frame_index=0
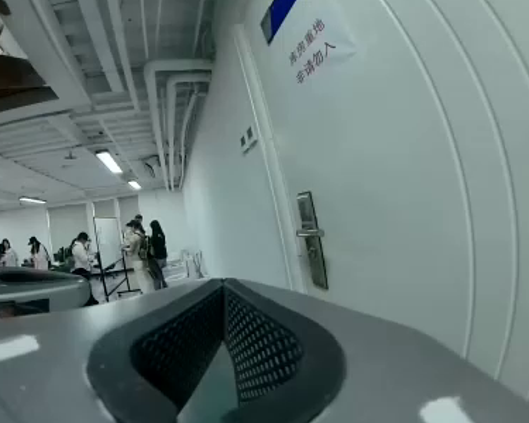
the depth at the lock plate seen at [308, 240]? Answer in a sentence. That's 0.75 meters.
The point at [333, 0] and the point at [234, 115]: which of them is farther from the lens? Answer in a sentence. I think the point at [234, 115].
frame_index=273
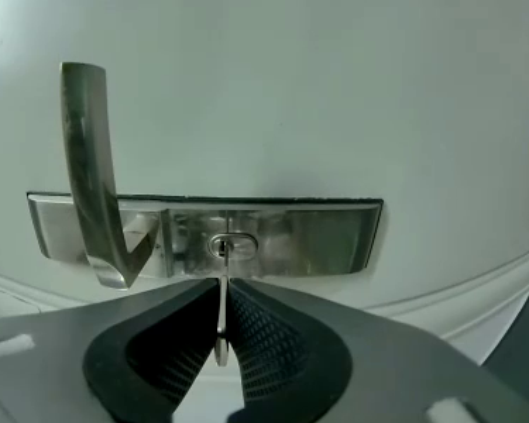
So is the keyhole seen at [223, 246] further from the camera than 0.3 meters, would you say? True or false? False
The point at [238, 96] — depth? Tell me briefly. About 0.13 meters.
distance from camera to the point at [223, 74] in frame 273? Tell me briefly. Close to 0.12 meters.
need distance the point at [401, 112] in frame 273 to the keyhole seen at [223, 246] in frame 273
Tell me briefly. ~0.18 meters
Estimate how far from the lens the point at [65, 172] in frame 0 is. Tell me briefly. Looks like 2.52 meters.
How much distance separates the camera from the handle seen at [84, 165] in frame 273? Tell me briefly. About 0.08 meters from the camera.
